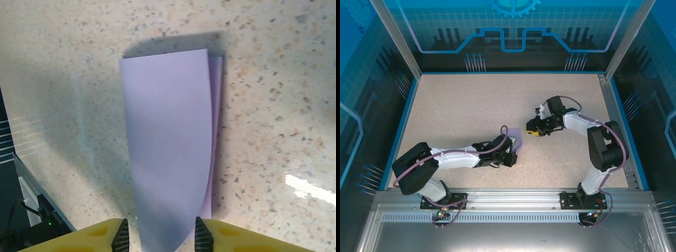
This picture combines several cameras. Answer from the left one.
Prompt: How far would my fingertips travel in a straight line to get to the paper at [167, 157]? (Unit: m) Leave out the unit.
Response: 0.099

